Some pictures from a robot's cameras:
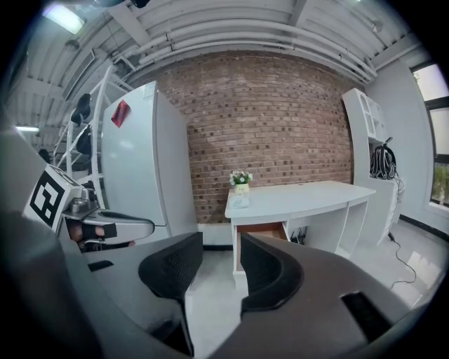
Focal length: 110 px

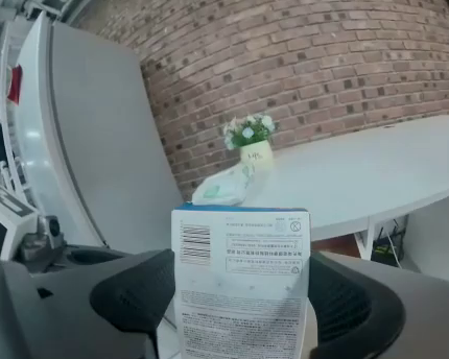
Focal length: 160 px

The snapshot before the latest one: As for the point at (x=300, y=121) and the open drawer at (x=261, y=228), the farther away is the point at (x=300, y=121).
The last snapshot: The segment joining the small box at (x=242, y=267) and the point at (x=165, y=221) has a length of seven hundred twenty millimetres.
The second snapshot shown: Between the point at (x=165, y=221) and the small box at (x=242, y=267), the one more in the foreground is the small box at (x=242, y=267).
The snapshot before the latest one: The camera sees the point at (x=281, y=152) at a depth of nine hundred ninety-seven millimetres.
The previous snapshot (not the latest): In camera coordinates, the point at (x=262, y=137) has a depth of nine hundred ninety-two millimetres.
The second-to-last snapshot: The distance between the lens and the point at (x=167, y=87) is nine hundred sixty-three millimetres.
